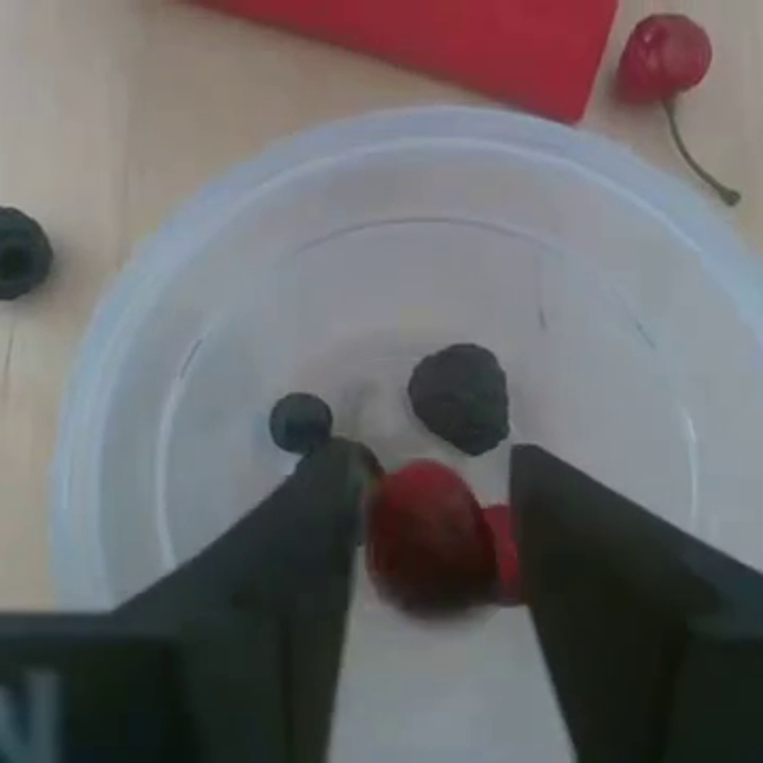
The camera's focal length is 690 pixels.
Locate the blackberry in 3D relative to the camera. Output x, y, z in inches, where the axes are x right, y down, z forward.
Answer:
(-3.5, -1.3, 6.6)
With axes x right, y down, z forward, give the vector in inches that goes from the camera to the red cherry.
Answer:
(0.4, 0.9, 3.9)
